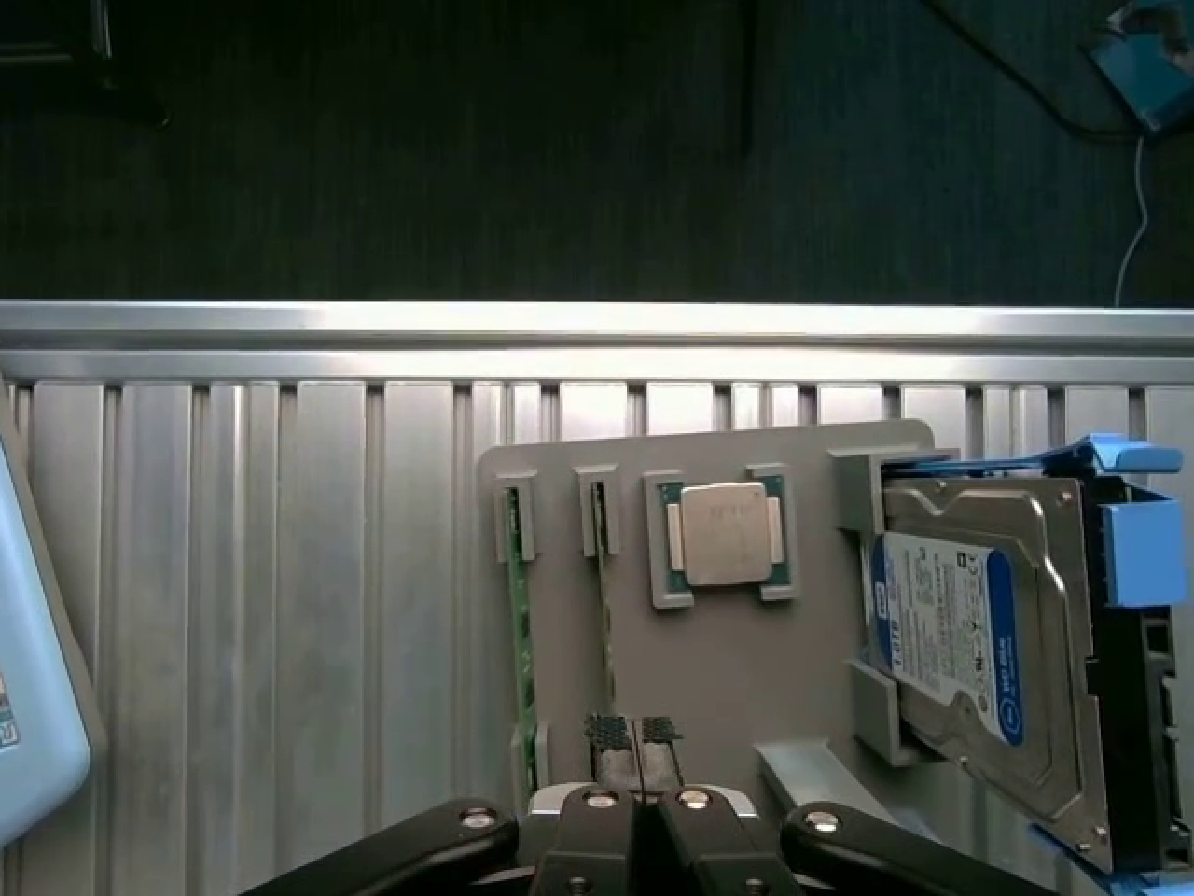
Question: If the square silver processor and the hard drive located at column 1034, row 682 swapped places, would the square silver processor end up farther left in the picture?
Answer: no

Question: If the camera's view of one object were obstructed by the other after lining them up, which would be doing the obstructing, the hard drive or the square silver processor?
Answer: the hard drive

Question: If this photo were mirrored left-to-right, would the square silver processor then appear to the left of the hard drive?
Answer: no

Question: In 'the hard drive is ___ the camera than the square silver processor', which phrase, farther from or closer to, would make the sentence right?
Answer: closer to

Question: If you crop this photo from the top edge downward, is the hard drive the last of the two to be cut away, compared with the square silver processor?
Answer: yes

